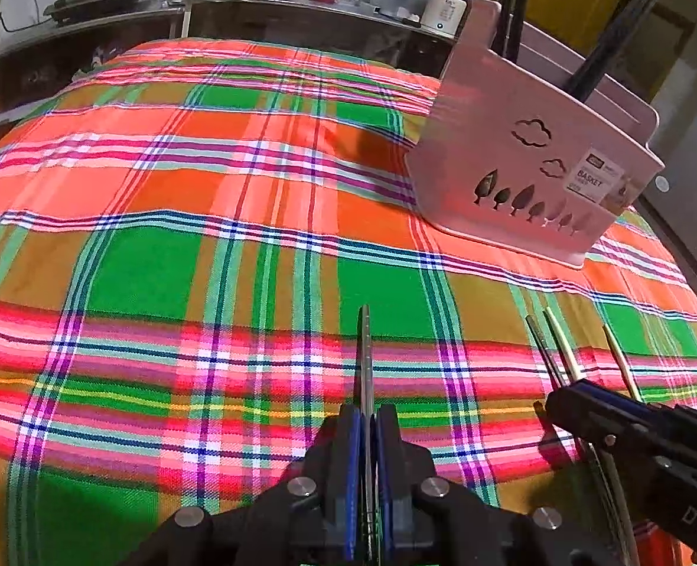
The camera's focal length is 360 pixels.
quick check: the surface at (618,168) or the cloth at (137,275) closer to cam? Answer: cloth at (137,275)
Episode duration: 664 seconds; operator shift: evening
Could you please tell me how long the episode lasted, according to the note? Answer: 664 seconds
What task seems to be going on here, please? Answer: Sorting chopstick-like sticks, probably into the basket
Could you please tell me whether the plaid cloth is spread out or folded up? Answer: The plaid cloth is spread out over the table.
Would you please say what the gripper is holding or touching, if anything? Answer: A thin metallic stick, like a chopstick
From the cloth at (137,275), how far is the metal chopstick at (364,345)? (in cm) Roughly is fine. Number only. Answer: 10
